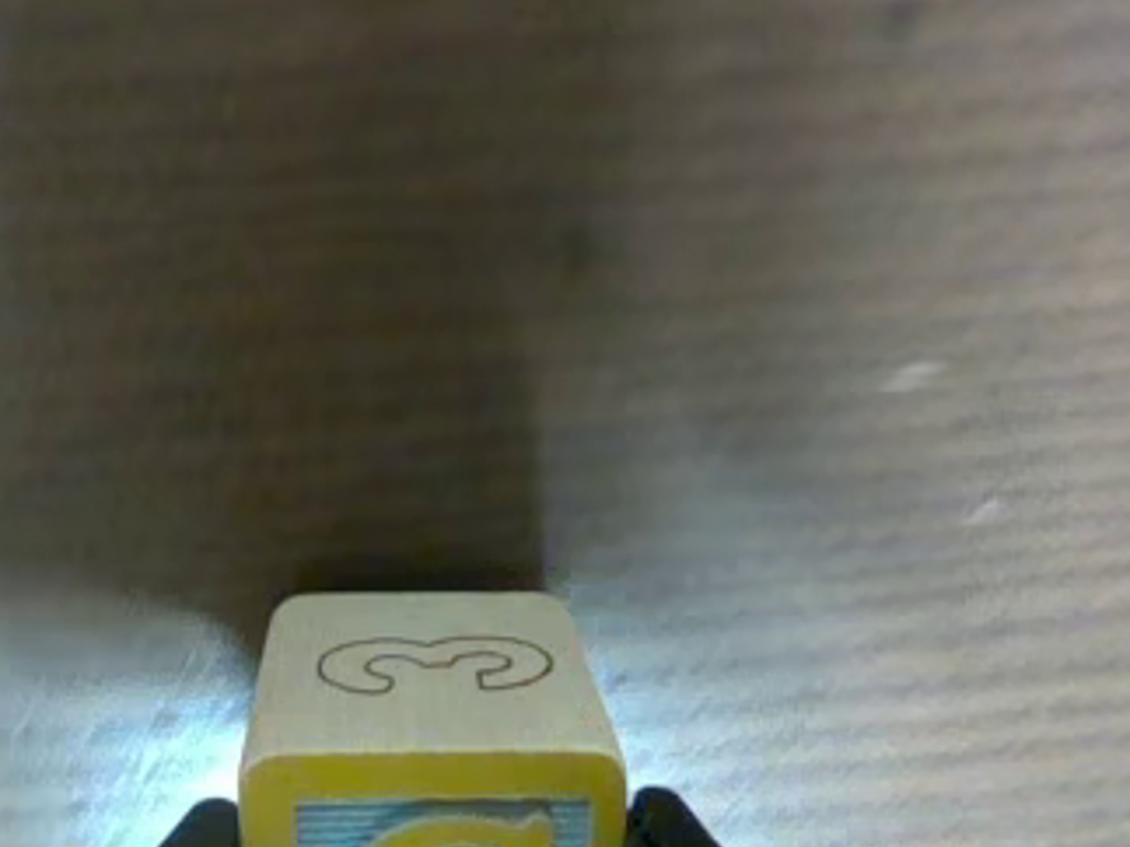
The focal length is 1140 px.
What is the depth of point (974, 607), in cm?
12.4
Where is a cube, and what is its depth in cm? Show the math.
Location: (428, 775)
Edges: (246, 841), (620, 841)
Size in pixels = 620 - 246 = 374 px
True size ≈ 2.8 cm
Distance from the camera = focal length · true size / size in pixels = 1140 · 2.8 / 374 = 8.5 cm
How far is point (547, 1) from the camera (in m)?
0.106
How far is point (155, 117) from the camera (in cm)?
10.6
